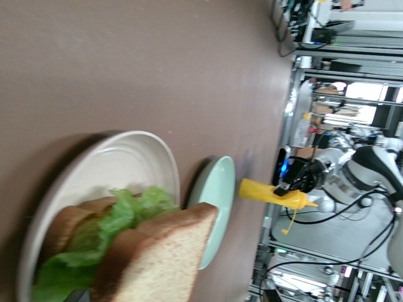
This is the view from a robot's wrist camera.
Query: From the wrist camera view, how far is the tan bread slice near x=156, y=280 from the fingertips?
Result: ~60 mm
